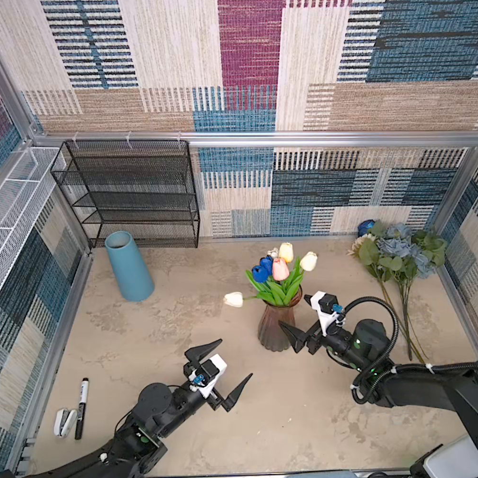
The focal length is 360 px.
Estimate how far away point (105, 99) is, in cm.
89.1
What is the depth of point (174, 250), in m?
1.219
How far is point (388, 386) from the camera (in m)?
0.658
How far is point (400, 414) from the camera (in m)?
0.867
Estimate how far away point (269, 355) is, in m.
0.959
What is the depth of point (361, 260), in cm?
115.2
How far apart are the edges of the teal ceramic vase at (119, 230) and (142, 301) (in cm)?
23.3
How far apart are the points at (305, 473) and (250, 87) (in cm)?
89.8
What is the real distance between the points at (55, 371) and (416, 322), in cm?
99.8
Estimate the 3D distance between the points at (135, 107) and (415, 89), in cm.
70.4
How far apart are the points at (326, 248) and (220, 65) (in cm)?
64.4
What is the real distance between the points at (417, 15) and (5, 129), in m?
0.976
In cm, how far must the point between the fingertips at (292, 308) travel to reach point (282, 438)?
30.2
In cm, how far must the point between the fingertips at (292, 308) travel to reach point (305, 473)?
35.4
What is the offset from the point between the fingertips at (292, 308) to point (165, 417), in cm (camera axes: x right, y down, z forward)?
-24.5, 16.4, -23.1
